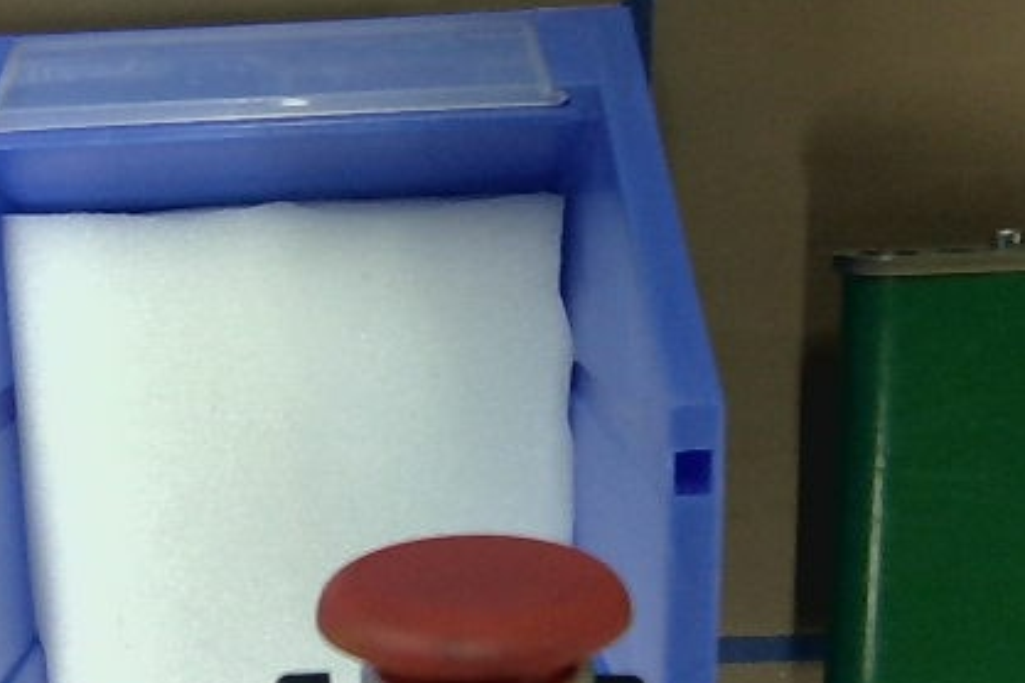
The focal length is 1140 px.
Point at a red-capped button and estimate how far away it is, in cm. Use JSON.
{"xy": [465, 620], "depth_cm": 14.0}
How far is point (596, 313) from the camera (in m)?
0.315
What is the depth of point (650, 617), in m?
0.266
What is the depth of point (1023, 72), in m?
0.373
